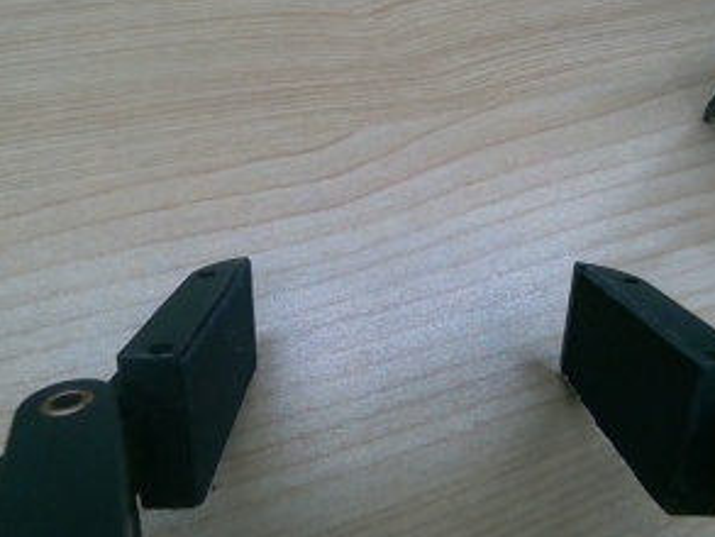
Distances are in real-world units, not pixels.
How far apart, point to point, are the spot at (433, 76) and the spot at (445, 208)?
47 millimetres.
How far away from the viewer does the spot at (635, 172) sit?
137 millimetres.
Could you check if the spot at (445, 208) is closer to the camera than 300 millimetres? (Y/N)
Y.
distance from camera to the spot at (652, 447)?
71 millimetres.
